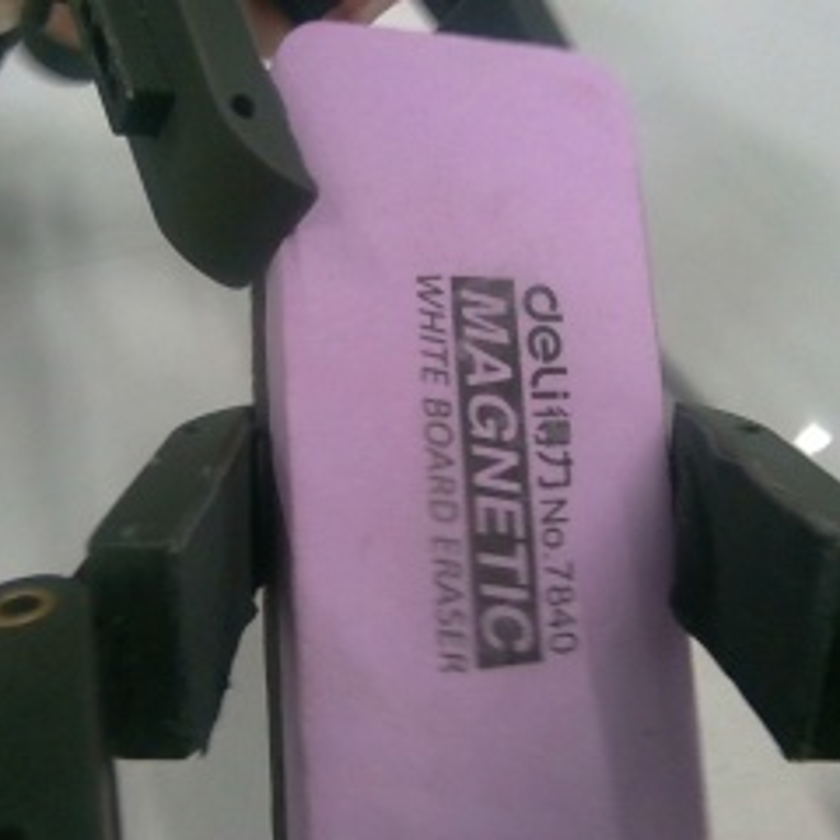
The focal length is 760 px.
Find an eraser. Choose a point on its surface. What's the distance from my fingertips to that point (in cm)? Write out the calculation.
Where the fingertips would meet: pixel (453, 477), depth ≈ 11.2 cm
Eraser: pixel (484, 698), depth ≈ 8.8 cm
Ahead = object depth - fingertip depth = 8.8 - 11.2 = -2.4 cm
Right of the fingertips ≈ 0.2 cm
Down from the fingertips ≈ 2.4 cm
Distance = sqrt(ahead^2 + right^2 + down^2) = sqrt((-2.4)^2 + 0.2^2 + 2.4^2) = 3.4 cm
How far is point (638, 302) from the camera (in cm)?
9.8
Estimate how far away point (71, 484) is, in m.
0.212
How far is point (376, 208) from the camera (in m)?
0.093
